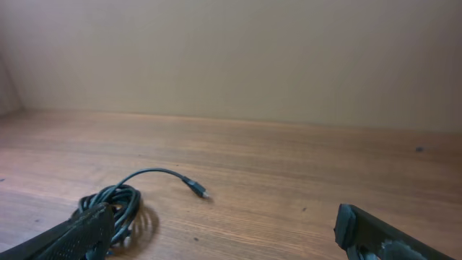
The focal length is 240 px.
how far to the plug near (196, 188) from the fingertips
[cm]
28.8

